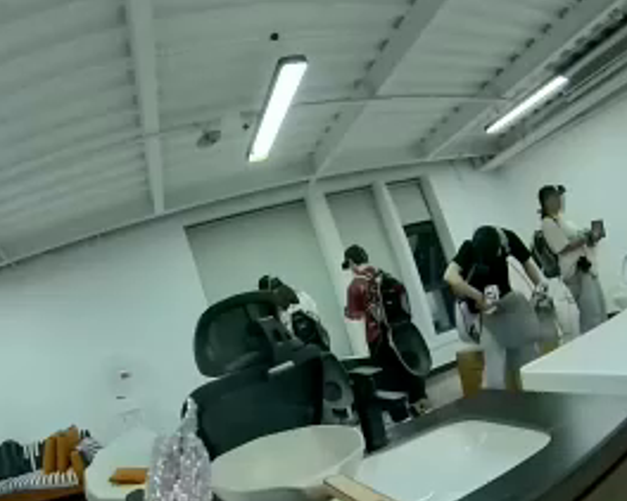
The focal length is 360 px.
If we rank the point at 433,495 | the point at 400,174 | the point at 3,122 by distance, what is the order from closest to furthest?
1. the point at 433,495
2. the point at 3,122
3. the point at 400,174

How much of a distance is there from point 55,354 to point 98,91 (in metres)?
2.595

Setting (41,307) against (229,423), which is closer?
(229,423)

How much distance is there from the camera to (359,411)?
2.699 feet

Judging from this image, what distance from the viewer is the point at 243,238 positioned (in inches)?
165.80

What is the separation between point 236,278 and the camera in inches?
157.87

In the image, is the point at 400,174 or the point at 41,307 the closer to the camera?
the point at 41,307

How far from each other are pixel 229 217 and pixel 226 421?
11.975 feet

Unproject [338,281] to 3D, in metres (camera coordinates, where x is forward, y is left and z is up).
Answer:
(4.437, -0.300, -0.359)

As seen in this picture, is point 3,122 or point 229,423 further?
point 3,122

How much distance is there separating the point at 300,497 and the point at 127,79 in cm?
248.6

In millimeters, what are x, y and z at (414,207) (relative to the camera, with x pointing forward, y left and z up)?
(5291, -1384, 599)

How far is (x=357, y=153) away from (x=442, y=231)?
159.5cm

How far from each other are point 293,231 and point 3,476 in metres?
4.270

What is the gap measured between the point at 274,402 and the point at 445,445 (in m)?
0.437

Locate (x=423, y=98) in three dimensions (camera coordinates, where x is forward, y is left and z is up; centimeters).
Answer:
(365.5, -109.5, 145.9)

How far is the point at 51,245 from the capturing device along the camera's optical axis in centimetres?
311.9

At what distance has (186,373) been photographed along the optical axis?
3.403 m

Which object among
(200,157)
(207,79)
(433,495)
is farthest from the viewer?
(200,157)

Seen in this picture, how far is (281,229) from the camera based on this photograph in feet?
14.599

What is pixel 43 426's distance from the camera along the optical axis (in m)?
2.571

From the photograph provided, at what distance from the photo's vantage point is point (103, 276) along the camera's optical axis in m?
3.363

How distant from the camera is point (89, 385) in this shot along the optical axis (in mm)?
2918
